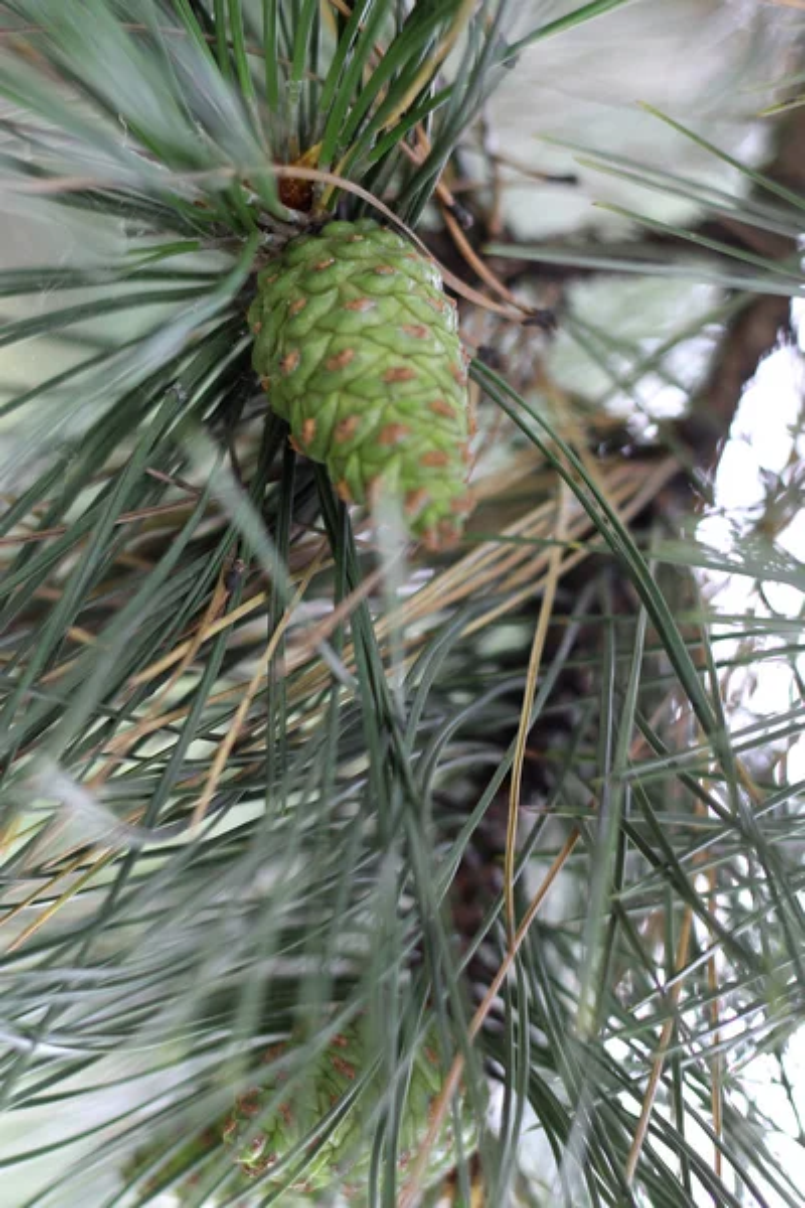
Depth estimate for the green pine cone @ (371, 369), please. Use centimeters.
Around 34.0 cm.
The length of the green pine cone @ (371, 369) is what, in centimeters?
Around 7.2 cm.
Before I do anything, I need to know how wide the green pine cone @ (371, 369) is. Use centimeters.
Around 4.2 cm.
